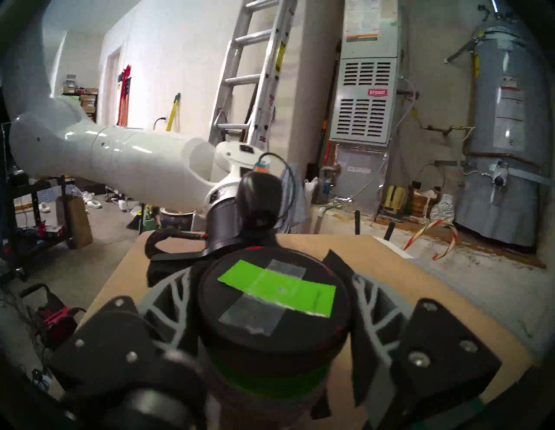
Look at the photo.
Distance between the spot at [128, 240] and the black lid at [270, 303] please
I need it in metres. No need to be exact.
2.4 m.
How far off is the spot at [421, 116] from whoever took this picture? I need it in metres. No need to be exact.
1.6 m.
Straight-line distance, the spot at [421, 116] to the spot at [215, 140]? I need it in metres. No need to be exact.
1.7 m.
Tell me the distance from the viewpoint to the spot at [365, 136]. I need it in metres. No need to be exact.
1.2 m.
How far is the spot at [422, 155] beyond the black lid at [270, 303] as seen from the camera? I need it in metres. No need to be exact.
1.5 m.
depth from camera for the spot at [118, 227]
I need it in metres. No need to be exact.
2.2 m.
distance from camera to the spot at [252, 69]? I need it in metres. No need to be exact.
1.5 m.
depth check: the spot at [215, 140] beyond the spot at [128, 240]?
No.
